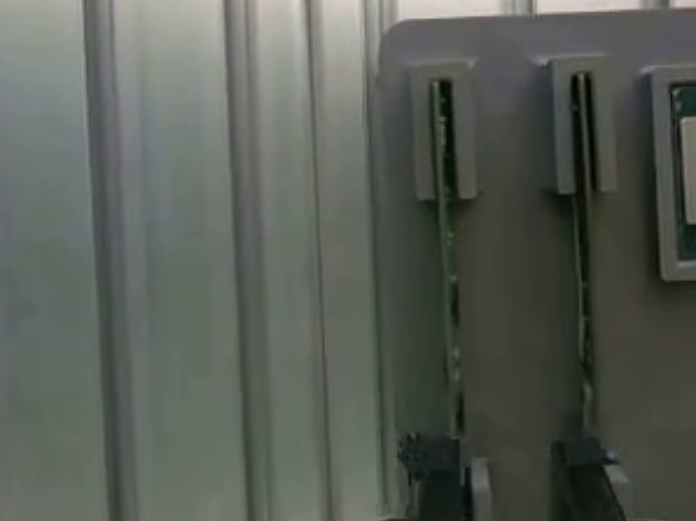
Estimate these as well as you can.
The z-distance from the camera to the surface at x=260, y=134 is 267 millimetres.
The camera sees the surface at x=248, y=64 at a depth of 267 millimetres.
Looking through the camera, the surface at x=624, y=230 is about 251 millimetres away.
From where the picture was taken, the surface at x=155, y=318 is about 274 millimetres away.
The surface at x=379, y=234 is at a depth of 267 millimetres.
The surface at x=575, y=407 sits 258 millimetres from the camera.
The picture puts the surface at x=199, y=248 at a depth of 271 millimetres.
